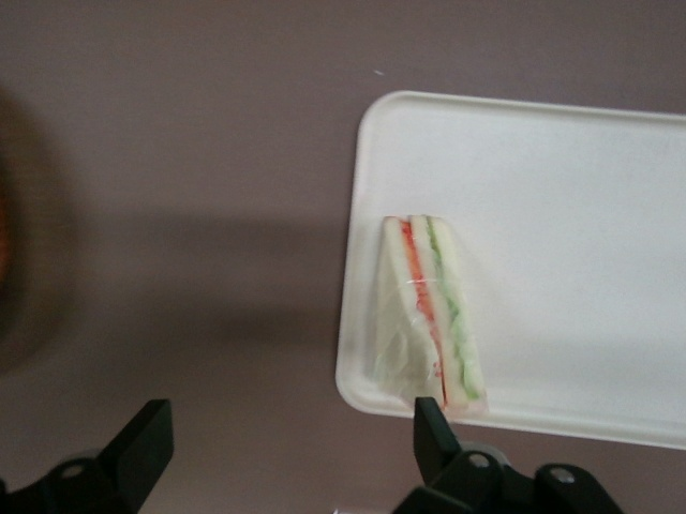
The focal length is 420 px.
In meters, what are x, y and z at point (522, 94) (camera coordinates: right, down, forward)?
(0.133, -0.127, 0.312)

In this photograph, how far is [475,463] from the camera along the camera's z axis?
4.04 inches

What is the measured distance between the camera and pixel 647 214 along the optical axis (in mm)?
322

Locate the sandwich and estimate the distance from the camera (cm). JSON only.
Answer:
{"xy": [429, 315], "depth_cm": 30.9}

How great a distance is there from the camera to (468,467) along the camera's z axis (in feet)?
0.333

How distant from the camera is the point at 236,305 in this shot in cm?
36.6

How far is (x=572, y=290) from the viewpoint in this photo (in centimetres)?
33.8

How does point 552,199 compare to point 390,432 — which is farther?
point 390,432

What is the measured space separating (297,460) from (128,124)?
33.5cm

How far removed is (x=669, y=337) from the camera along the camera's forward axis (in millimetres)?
341

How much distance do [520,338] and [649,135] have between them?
183mm

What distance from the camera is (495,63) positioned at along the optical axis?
1.014 feet

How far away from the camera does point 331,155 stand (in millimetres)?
332

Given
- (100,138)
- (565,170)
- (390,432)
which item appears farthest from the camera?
(390,432)

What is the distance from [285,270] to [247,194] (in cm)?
7.1

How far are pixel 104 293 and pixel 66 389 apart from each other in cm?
10.9

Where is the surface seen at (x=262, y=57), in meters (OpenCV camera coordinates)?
(-0.065, -0.159, 0.321)

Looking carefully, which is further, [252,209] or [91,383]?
[91,383]
